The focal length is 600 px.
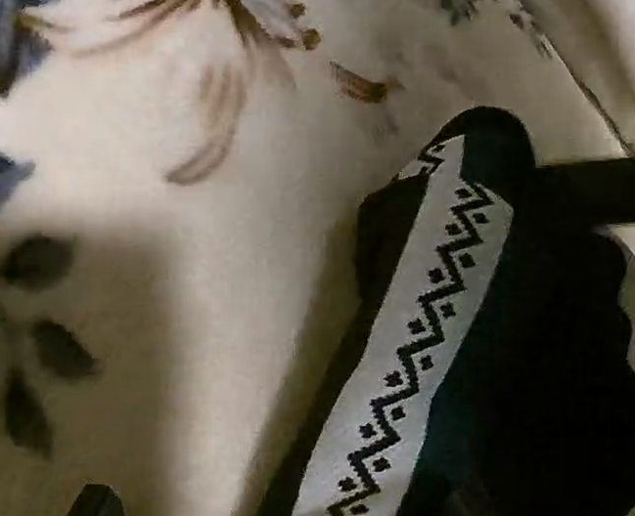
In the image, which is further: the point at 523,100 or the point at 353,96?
the point at 523,100

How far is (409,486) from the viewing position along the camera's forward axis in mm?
125

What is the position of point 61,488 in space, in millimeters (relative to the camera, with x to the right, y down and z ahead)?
(-55, 49, 113)

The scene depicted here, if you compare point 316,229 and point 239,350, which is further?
point 316,229

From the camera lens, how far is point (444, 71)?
0.25 meters

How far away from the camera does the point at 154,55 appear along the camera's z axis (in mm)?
159

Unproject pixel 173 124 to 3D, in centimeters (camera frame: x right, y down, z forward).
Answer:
(-3.8, -3.7, 15.7)

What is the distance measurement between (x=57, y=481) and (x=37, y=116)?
8.7 cm

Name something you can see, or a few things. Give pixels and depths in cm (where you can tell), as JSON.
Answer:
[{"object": "small garment", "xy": [530, 414]}, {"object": "white waistband", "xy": [375, 443], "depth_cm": 13.0}]

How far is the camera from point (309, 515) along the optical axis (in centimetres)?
12.2

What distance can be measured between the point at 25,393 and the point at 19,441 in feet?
0.04

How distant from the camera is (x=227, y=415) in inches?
5.63

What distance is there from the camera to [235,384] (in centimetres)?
14.7

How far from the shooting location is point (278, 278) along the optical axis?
0.16 metres

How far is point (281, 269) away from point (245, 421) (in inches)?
1.72

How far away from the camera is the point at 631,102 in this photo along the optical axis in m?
0.36

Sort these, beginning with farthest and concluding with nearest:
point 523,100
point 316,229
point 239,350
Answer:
point 523,100 > point 316,229 > point 239,350

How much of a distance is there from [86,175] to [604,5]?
330 millimetres
